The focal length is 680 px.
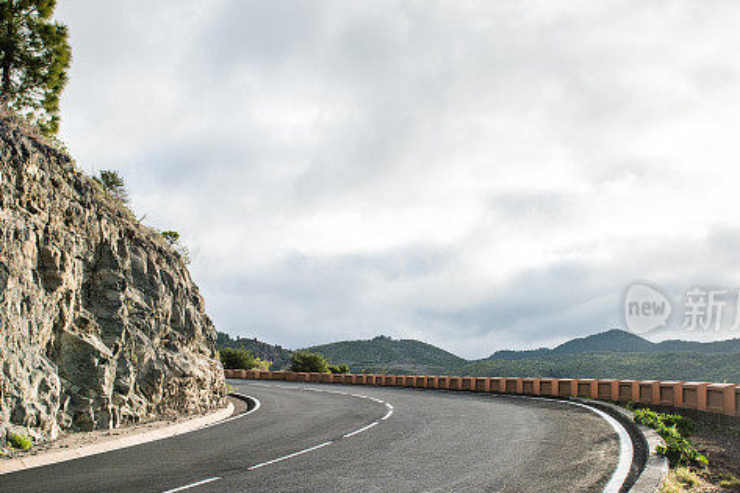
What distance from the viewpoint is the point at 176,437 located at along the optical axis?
15.0m

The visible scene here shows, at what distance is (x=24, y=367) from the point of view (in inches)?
542

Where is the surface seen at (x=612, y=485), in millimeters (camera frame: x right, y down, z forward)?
(2939, 2918, 8117)

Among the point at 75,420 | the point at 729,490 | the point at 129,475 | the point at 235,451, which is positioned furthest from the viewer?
the point at 75,420

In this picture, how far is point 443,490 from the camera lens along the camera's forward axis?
8189 mm

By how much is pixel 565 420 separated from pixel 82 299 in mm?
12446

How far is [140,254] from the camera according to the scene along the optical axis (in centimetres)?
2000

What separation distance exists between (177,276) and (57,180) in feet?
19.5

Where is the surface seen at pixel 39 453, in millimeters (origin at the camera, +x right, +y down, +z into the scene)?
(-6149, 3847, 12116)

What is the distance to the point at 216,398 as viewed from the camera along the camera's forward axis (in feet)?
72.1

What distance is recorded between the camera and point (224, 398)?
22.9 meters

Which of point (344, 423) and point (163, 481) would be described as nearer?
point (163, 481)

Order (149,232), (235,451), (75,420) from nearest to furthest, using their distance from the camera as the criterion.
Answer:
(235,451)
(75,420)
(149,232)

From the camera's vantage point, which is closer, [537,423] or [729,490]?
[729,490]

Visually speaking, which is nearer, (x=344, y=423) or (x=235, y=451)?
(x=235, y=451)

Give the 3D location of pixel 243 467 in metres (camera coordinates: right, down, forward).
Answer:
(-2.01, 3.51, 10.42)

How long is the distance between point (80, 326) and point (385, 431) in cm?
794

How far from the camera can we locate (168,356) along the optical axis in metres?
19.1

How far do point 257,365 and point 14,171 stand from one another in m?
45.9

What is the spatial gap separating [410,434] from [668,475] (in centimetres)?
652

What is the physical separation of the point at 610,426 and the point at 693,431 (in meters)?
1.67

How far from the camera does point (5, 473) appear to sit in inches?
424

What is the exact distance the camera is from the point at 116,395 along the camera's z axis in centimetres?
1636
